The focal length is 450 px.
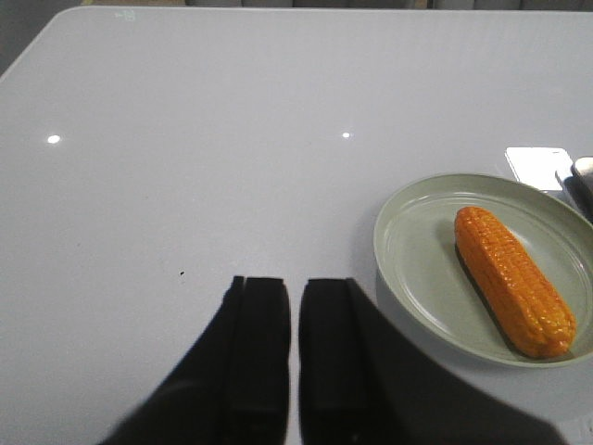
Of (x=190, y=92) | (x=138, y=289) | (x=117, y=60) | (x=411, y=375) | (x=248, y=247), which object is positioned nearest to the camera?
(x=411, y=375)

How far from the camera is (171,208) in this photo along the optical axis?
1.486ft

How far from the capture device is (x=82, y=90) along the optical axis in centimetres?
61.1

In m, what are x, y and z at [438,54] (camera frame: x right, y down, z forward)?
(0.213, -0.223, 0.689)

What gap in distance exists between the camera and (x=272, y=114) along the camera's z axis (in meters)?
0.573

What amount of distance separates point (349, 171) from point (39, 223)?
0.313 metres

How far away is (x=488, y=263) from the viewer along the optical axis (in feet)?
1.163

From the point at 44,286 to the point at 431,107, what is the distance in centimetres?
47.4

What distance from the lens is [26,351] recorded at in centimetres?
34.3

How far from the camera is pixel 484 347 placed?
33.5 centimetres

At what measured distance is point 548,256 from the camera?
399 mm

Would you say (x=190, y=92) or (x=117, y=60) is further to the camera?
(x=117, y=60)

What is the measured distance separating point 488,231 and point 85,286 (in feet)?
1.109

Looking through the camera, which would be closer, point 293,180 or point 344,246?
point 344,246

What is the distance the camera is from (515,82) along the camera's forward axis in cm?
63.0

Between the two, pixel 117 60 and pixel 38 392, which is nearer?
pixel 38 392

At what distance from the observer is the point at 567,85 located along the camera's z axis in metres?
0.625

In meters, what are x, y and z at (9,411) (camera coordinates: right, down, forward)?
(-0.197, 0.143, 0.312)

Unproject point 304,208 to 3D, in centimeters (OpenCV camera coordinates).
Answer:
(0.7, 0.6, 45.3)

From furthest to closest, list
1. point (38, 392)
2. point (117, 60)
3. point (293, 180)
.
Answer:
point (117, 60) > point (293, 180) > point (38, 392)

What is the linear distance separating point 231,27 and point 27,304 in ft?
1.789

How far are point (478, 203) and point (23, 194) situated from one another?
455mm
